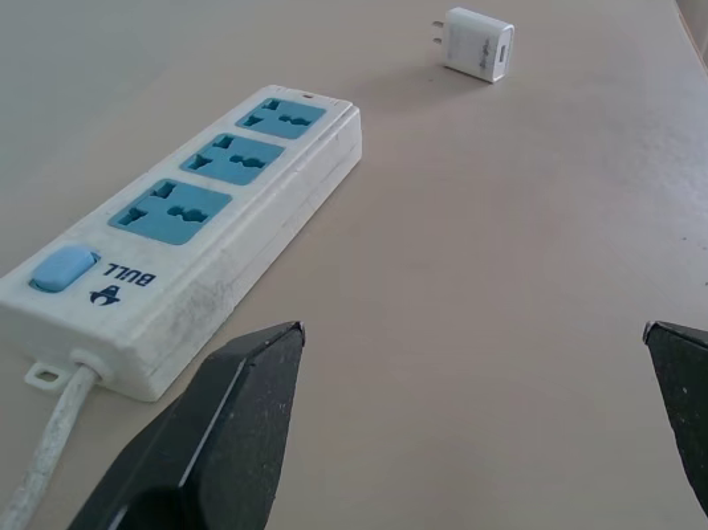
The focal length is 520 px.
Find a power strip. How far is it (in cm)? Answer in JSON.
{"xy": [125, 296], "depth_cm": 16.1}
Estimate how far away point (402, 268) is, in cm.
23.2
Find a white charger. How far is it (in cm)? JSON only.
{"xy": [475, 41], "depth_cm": 35.0}
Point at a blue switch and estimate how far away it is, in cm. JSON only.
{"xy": [72, 260], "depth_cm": 16.5}
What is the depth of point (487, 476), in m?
0.165
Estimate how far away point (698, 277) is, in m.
0.240
